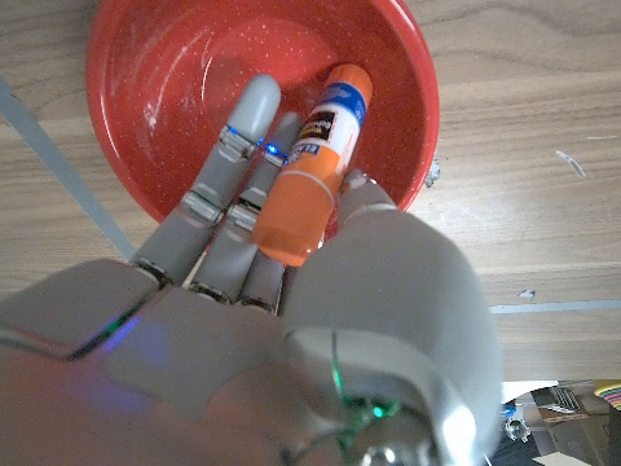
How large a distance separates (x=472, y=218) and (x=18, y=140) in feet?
1.124

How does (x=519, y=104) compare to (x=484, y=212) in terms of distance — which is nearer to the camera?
(x=519, y=104)

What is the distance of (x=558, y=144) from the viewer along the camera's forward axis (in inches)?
7.75

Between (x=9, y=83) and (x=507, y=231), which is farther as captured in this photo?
(x=507, y=231)

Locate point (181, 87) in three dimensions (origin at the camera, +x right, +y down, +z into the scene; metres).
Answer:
(-0.074, -0.077, 0.165)

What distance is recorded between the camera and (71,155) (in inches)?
7.99

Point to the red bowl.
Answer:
(145, 78)

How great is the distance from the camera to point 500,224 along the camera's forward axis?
24.9cm

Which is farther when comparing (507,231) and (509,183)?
(507,231)

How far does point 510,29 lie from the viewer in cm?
15.2

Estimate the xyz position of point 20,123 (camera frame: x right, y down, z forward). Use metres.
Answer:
(-0.189, -0.065, 0.186)

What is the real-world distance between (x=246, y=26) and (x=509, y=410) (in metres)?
0.983

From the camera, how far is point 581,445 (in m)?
0.867

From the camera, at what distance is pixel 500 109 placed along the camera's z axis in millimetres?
181

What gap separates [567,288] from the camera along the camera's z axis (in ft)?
1.036

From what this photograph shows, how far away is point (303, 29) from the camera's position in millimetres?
151

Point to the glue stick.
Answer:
[312,165]

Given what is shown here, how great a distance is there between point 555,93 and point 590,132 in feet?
0.144

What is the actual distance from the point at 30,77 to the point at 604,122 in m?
0.351
